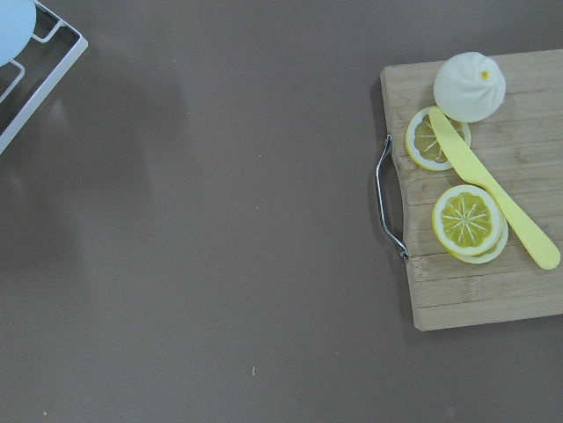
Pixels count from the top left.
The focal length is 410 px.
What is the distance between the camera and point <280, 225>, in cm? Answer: roughly 37.5 cm
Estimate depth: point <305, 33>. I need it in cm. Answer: roughly 39.3 cm
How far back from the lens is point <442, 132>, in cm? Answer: roughly 36.3 cm
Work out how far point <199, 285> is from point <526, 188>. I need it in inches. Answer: roughly 12.1 in
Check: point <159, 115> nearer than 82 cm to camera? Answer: yes
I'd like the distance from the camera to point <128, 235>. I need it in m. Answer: roughly 0.373 m
